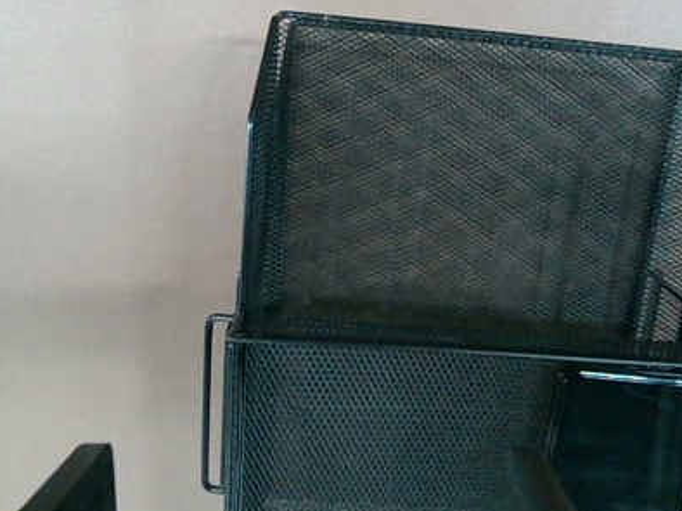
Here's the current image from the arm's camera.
Measured from the fingertips in the gripper frame, the basket located at (495, 37) lies 8.7 cm to the right, 13.6 cm up and 22.1 cm forward.
To line up with the dark glossy slab located at (630, 444), the gripper must shift right.
To be level with the dark glossy slab located at (630, 444), the gripper must still advance 14.0 cm.
